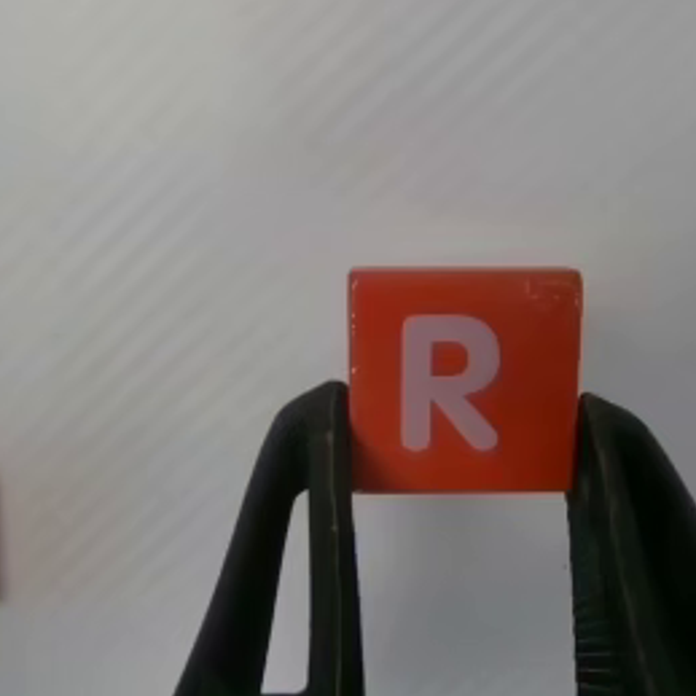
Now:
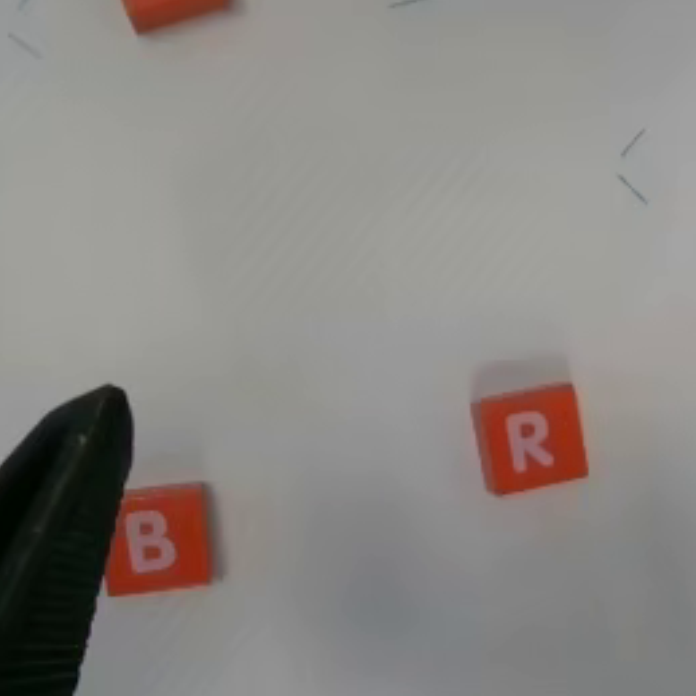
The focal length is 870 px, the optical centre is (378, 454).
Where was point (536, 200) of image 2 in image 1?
[577, 83]
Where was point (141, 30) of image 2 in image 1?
out of view
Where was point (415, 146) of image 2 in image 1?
out of view
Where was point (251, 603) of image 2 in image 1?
[36, 643]
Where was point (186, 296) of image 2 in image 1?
out of view
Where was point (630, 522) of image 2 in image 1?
hidden
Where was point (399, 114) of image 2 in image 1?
out of view
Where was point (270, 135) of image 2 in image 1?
out of view
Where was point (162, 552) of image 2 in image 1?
out of view
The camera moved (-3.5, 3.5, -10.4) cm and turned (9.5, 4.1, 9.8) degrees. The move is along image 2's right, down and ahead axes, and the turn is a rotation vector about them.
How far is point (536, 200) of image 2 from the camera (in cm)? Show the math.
In image 1: (577, 83)
Lens distortion: small
With the camera's turn undone = (577, 83) rotated by (-9.5, -4.1, -9.8) degrees = (454, 225)
Disparity in x = 454 - 536 = -82 px
Pixels from centre = 454 - 378 = 76 px
Depth = (focal length * move right - pixels from centre * move ahead) / disparity = (870 * (-3.5) - 76 * (-10.4)) / (-82) = (-3045 - (-790.4)) / (-82) = -2254.6 / (-82) = 27.5 cm
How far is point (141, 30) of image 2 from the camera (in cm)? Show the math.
In image 1: out of view, so can't triangulate
Depth by eye ≈ 24.7 cm
